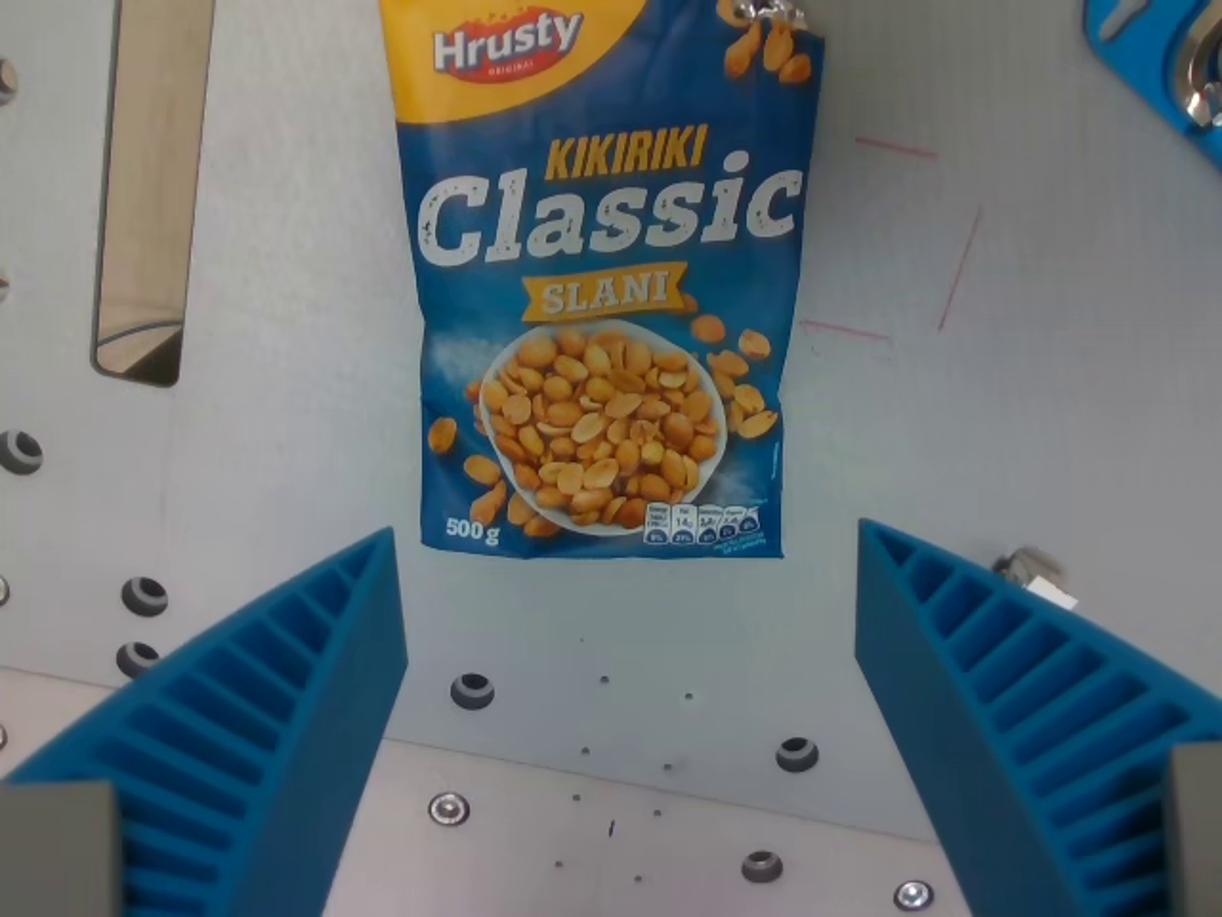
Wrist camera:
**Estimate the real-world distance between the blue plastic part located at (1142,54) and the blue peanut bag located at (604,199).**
~18.3 cm.

